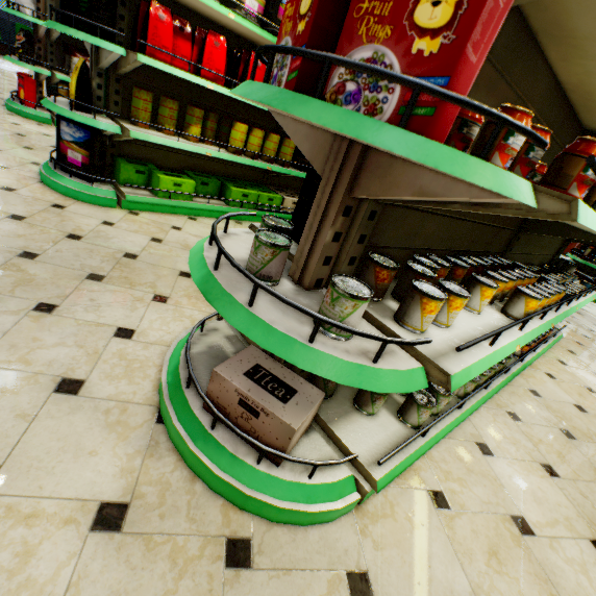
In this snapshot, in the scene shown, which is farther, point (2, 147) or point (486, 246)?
point (2, 147)

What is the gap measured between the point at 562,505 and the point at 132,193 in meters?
4.16

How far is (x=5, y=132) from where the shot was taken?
4273mm

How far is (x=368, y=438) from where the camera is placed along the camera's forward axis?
156 cm

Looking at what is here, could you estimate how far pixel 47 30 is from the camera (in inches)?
205

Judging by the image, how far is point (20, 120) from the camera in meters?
5.03

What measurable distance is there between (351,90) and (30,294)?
199cm

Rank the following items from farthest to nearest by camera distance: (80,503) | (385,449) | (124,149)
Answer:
1. (124,149)
2. (385,449)
3. (80,503)

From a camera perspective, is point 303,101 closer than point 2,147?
Yes

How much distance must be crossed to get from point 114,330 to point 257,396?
3.48 ft

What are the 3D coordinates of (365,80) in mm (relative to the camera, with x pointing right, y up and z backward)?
(168, 543, -847)

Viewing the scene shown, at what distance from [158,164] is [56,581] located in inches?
155

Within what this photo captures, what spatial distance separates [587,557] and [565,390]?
76.7 inches

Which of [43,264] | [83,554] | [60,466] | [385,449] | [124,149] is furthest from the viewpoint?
[124,149]

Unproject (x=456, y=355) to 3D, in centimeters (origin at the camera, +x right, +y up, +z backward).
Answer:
(59, -22, -124)

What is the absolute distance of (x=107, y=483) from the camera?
1.16m

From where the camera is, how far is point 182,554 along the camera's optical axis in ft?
3.47

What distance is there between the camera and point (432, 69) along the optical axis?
752mm

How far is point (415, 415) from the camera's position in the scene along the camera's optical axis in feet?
5.52

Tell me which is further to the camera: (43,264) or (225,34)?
(225,34)

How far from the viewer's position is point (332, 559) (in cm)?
120

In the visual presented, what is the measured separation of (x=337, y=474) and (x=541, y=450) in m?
1.69

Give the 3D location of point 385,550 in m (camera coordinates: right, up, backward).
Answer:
(0.34, -0.99, -1.28)
